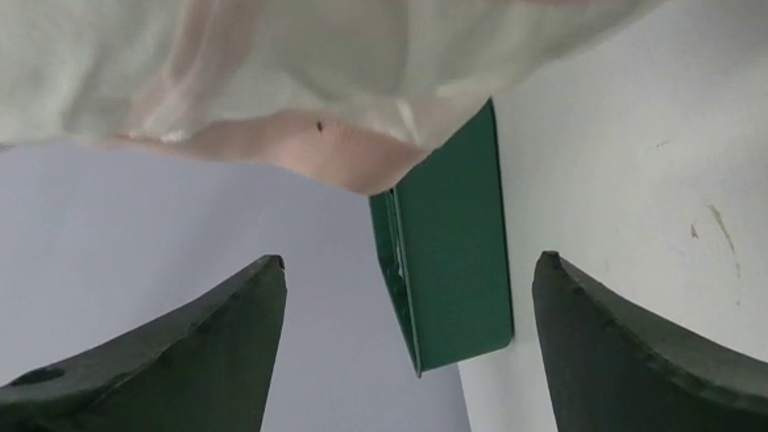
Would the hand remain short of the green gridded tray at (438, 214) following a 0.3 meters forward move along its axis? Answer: Nope.
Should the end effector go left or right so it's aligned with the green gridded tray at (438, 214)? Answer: Right.
